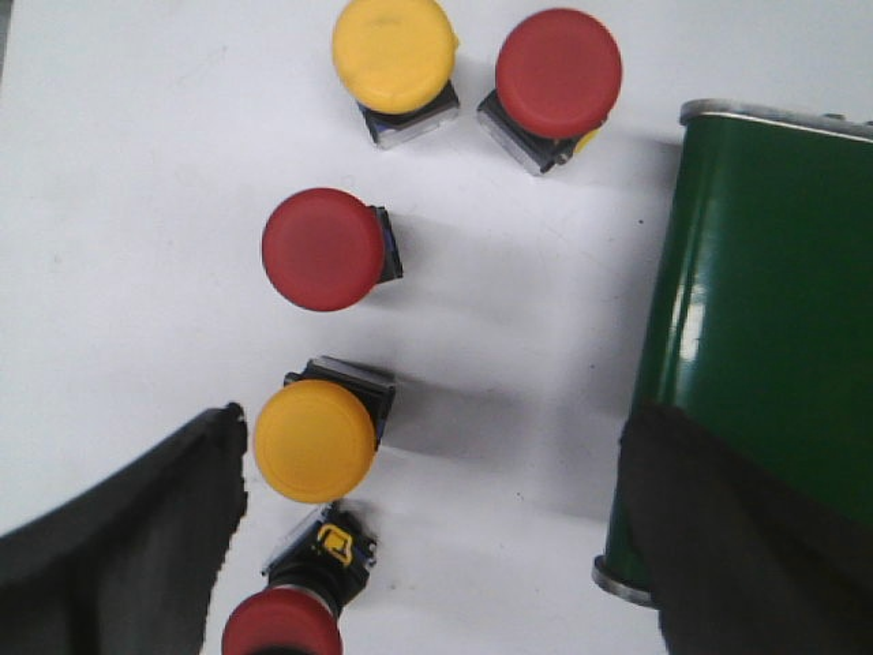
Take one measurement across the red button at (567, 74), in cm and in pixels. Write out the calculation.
True size ~ 3.7 cm
Edges: (497, 74), (621, 74)
Size in the image = 621 - 497 = 124 px
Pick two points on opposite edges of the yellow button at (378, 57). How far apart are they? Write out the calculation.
True size ~ 3.7 cm
Edges: (333, 57), (453, 57)
Size in the image = 453 - 333 = 120 px
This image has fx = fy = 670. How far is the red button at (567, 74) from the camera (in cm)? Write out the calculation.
Distance from the camera = focal length * true size / size in the image = 670 * 3.7 / 124 = 20.0 cm
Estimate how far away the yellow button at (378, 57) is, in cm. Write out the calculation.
Distance from the camera = focal length * true size / size in the image = 670 * 3.7 / 120 = 20.7 cm
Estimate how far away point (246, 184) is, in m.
0.28
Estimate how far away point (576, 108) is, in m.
0.20
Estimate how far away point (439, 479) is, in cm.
28.2
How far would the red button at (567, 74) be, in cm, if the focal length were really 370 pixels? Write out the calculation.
Distance from the camera = focal length * true size / size in the image = 370 * 3.7 / 124 = 11.0 cm
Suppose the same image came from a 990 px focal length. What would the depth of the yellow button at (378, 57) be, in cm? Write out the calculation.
Distance from the camera = focal length * true size / size in the image = 990 * 3.7 / 120 = 30.5 cm
